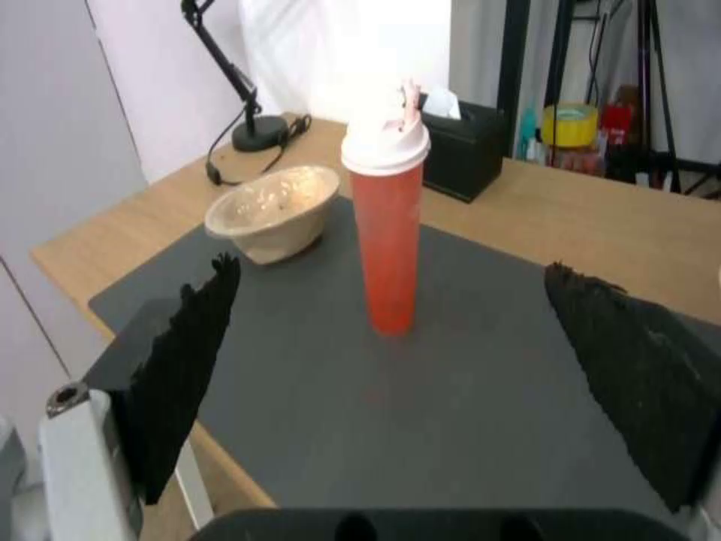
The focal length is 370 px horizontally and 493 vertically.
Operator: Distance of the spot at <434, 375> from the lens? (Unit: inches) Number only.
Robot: 16.1
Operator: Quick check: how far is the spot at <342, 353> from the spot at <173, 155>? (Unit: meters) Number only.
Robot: 1.055
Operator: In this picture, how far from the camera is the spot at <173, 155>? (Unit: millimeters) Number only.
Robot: 1223
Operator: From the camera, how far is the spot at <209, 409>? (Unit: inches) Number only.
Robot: 16.2
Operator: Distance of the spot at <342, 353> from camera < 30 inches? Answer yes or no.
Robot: Yes
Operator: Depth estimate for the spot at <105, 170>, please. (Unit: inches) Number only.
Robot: 44.1
